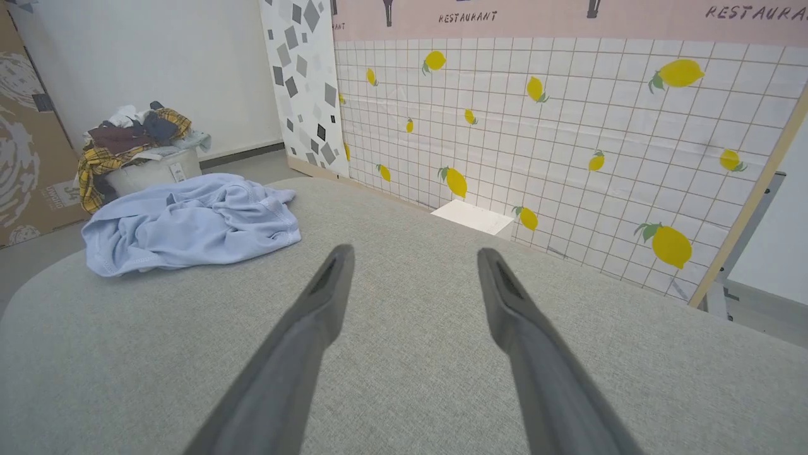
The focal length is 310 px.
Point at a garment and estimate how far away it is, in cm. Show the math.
Pixel: (211, 218)
Opposite edges: (82, 234), (289, 211)
Size in the image = √((289 - 82)² + (234 - 211)²) = 208 px
Actual size ≈ 28.7 cm
Distance = focal length · actual size / size in the image = 310 · 28.7 / 208 = 42.8 cm
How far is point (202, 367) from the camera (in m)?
0.260
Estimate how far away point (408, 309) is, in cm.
30.8
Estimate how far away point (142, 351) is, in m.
0.277
